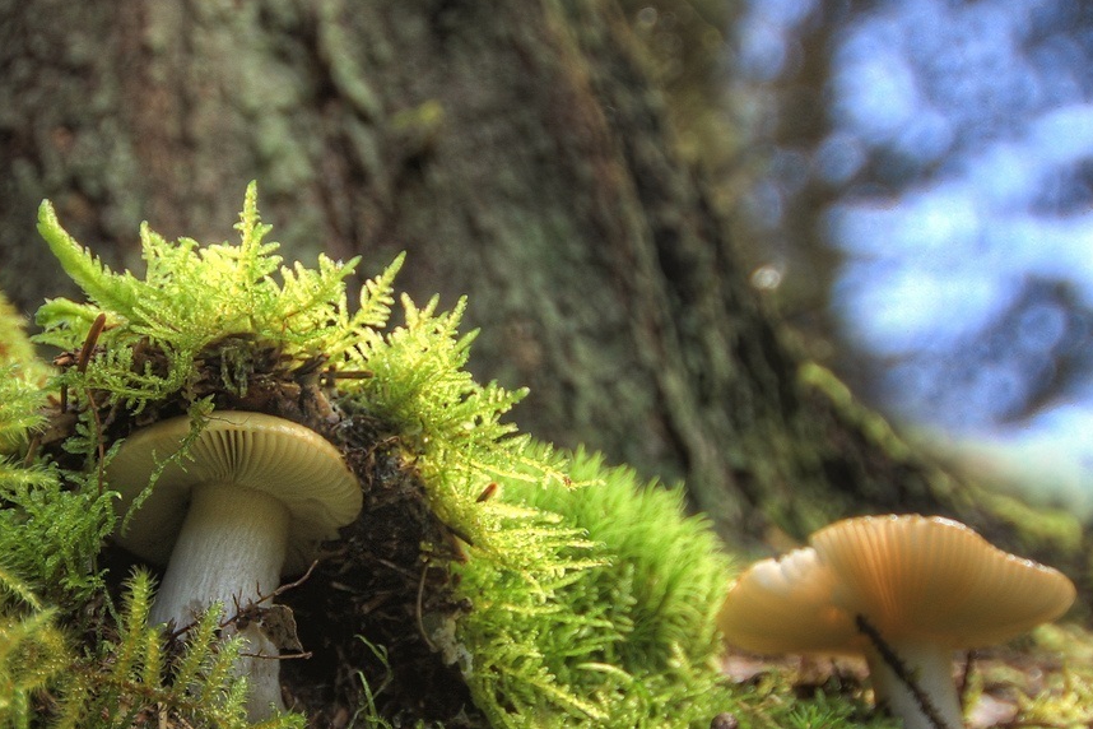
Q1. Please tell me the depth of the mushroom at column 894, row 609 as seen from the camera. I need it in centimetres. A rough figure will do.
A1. 25cm

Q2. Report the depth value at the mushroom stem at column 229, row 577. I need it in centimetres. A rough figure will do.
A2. 22cm

